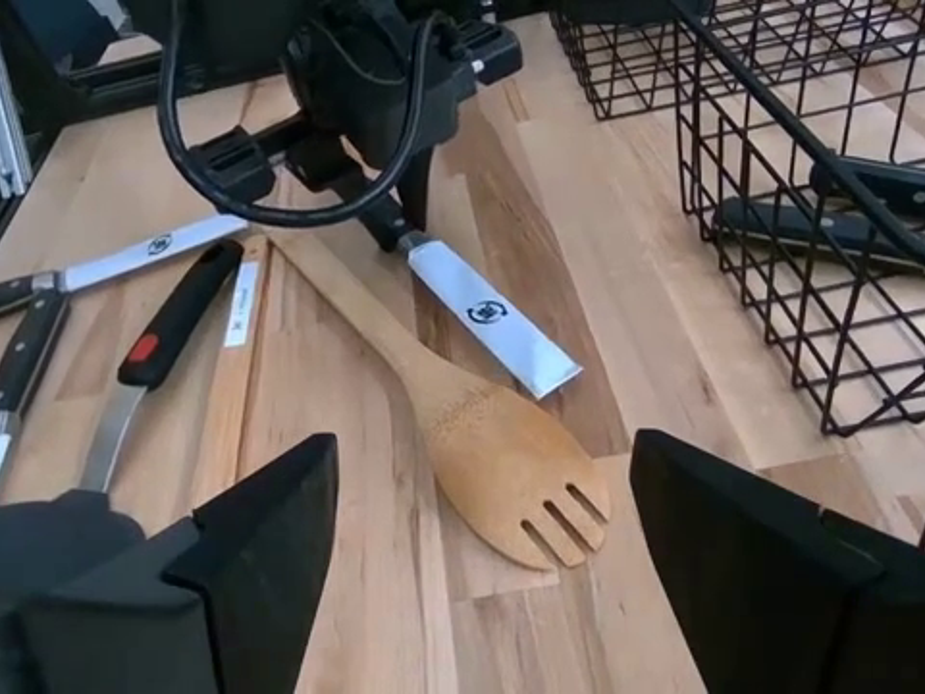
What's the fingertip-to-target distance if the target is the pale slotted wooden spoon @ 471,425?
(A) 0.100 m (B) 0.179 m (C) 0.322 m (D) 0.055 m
(B) 0.179 m
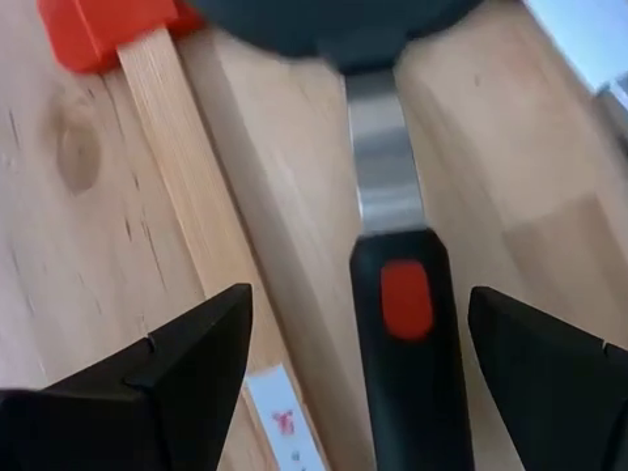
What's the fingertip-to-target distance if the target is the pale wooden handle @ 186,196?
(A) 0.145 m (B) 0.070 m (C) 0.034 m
(B) 0.070 m
